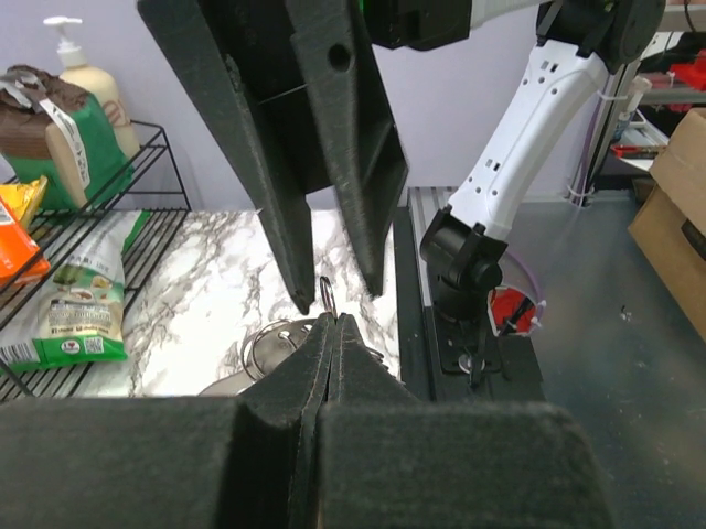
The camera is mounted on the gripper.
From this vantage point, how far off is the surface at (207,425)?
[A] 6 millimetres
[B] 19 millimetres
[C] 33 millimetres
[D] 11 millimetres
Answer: C
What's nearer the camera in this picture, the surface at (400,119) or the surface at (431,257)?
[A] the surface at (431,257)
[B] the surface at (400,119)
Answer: A
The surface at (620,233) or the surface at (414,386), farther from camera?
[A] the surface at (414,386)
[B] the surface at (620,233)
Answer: B
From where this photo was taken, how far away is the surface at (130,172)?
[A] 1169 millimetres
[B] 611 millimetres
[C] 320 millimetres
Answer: B
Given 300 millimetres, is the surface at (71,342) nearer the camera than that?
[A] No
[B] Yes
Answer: A
